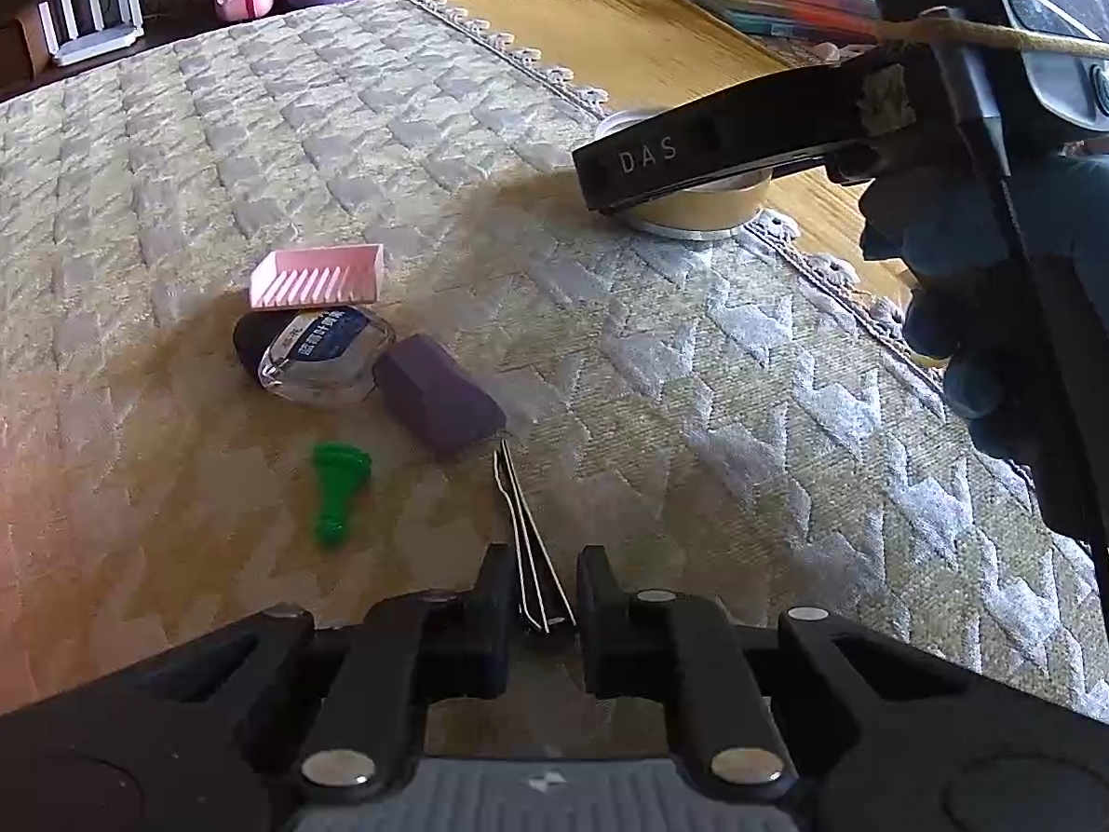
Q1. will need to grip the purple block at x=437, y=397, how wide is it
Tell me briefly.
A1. Close to 23 millimeters.

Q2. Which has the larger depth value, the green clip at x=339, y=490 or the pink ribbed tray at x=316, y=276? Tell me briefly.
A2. The pink ribbed tray.

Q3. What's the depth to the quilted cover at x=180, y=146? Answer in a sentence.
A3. That's 314 millimeters.

